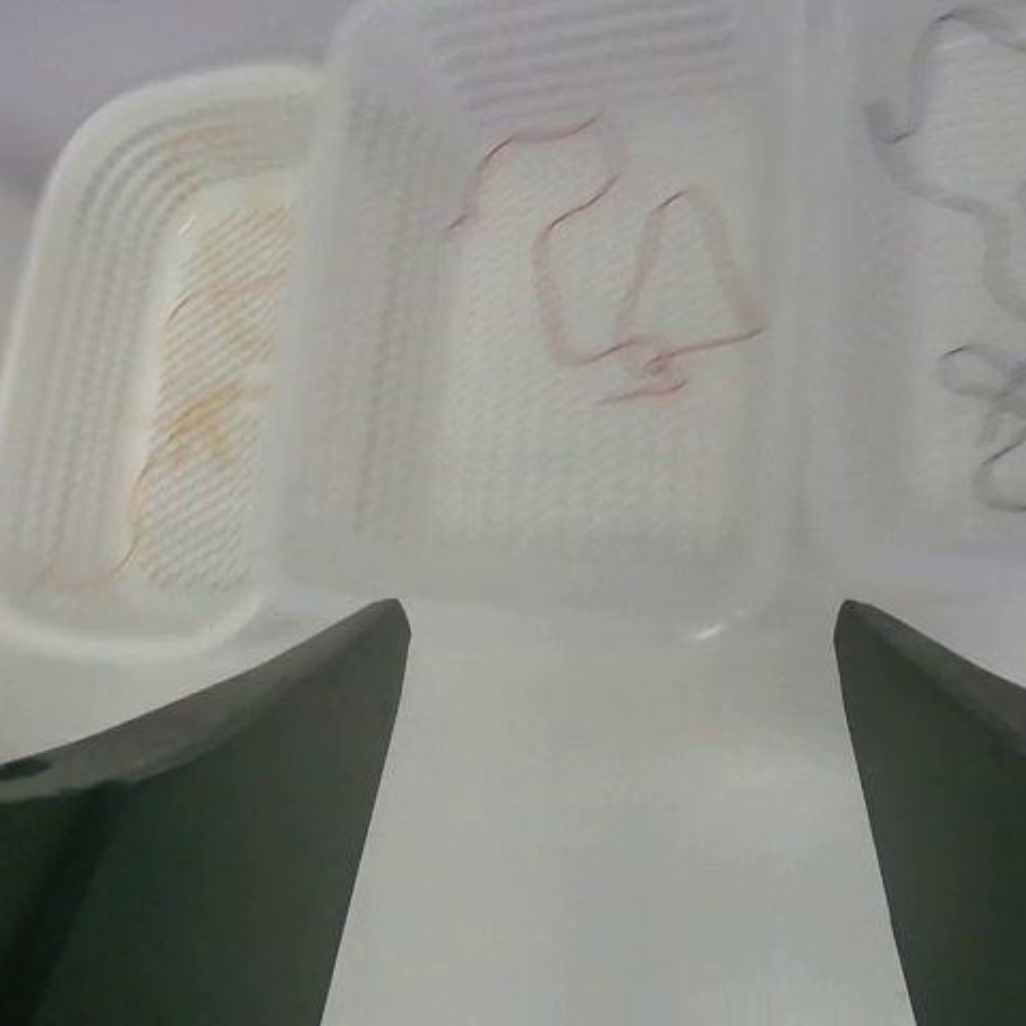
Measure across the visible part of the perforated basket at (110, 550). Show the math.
Physical size ≈ 36.9 cm
Opposite edges: (105, 656), (171, 81)
Size in the image = sqrt((171 - 105)^2 + (656 - 81)^2) = 579 px
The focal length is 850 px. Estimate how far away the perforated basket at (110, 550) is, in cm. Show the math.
Depth = focal length * physical size / size in the image = 850 * 36.9 / 579 = 54.2 cm
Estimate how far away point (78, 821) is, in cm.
6.1
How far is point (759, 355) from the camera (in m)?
0.474
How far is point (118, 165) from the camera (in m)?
0.576
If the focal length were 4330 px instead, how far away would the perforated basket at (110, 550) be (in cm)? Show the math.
Depth = focal length * physical size / size in the image = 4330 * 36.9 / 579 = 276.0 cm
